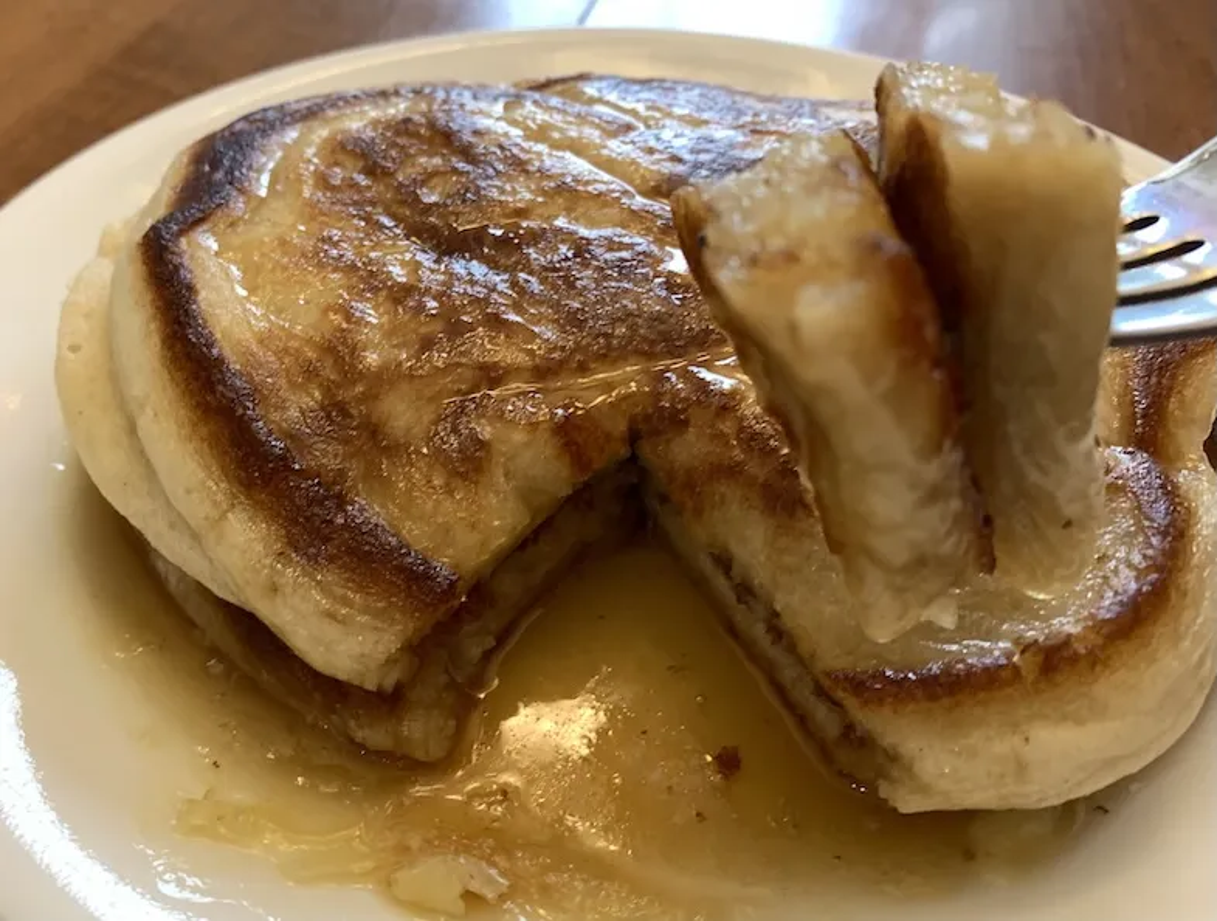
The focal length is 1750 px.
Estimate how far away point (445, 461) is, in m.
0.23
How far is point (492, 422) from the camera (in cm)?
24.0
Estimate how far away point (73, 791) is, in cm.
21.6
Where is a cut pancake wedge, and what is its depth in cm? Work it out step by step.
Position in the image: (1013, 296)
Edges: (971, 73), (1068, 585)
Span in pixels = √((1068 − 971)² + (585 − 73)²) = 521 px
Physical span ≈ 5.5 cm
Depth = focal length × physical span / span in pixels = 1750 × 5.5 / 521 = 18.5 cm
